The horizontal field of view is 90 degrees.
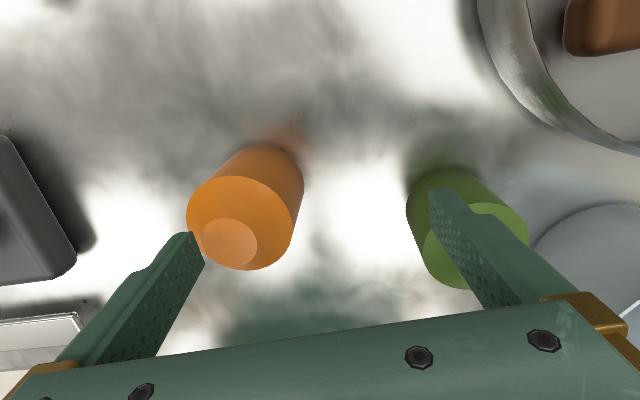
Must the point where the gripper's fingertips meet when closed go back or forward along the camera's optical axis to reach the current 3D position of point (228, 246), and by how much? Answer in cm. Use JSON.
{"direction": "forward", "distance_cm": 3.2}

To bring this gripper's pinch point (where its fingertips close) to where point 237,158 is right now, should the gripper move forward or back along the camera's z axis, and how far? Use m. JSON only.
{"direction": "forward", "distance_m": 0.070}

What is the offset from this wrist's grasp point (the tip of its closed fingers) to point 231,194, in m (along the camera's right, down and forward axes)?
(-0.047, -0.017, 0.032)

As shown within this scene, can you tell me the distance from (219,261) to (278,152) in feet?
0.316

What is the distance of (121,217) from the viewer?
0.286m

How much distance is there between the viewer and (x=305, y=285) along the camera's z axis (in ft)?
1.000

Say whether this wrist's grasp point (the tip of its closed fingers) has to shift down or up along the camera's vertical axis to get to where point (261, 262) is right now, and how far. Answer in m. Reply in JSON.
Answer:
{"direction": "down", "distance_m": 0.026}

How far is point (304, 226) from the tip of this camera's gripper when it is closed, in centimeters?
12.7

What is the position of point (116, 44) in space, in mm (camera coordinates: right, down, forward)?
(-145, -111, 227)

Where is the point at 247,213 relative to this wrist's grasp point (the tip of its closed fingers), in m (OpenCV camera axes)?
(-0.037, -0.006, 0.028)

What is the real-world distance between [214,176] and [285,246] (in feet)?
0.202

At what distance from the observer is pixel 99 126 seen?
0.829ft

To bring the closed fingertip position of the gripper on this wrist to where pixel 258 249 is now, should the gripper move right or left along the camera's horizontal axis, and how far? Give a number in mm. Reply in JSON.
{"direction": "left", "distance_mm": 31}

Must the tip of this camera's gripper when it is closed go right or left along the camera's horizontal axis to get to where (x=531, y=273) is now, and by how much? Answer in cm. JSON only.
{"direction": "right", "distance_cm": 6.0}

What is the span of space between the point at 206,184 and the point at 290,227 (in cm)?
5.6

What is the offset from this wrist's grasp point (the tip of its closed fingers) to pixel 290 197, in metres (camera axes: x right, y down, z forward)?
(-0.015, -0.015, 0.056)

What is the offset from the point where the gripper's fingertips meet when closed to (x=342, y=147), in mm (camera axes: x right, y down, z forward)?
(22, -54, 96)

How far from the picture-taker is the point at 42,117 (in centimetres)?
25.2

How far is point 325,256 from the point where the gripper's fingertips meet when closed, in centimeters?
14.3

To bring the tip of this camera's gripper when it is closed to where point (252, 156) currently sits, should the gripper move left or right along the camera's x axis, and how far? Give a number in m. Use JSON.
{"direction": "left", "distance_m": 0.043}
